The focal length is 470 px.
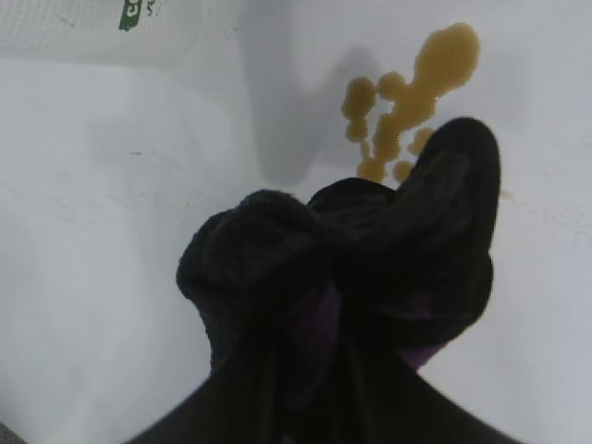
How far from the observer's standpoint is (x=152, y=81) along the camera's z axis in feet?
0.794

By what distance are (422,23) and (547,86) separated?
0.054 meters

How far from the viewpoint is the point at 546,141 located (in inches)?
7.30

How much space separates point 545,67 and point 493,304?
9.6 cm

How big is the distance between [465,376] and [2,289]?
0.862 ft

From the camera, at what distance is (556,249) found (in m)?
0.189

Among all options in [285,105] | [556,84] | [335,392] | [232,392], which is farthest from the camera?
[285,105]

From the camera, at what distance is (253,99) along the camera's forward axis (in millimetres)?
224

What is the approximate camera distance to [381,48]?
0.660ft

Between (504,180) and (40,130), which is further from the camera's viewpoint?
(40,130)

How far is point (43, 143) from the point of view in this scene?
0.269 meters

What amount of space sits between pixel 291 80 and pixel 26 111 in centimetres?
16.1

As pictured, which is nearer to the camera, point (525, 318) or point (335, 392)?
point (335, 392)

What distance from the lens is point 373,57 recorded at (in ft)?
0.665

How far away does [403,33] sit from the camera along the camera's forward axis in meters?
0.198

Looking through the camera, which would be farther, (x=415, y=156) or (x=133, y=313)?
(x=133, y=313)

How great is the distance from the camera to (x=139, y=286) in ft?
0.838

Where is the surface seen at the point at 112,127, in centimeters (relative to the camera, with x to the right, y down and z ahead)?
(-9.9, -4.5, 25.3)

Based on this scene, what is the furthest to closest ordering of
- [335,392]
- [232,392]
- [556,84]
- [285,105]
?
[285,105]
[556,84]
[335,392]
[232,392]

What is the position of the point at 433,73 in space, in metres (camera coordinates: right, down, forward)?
(0.055, -0.057, 0.195)

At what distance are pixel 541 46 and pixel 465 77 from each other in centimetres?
2.8

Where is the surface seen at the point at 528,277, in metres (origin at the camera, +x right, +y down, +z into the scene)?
(0.093, 0.027, 0.193)
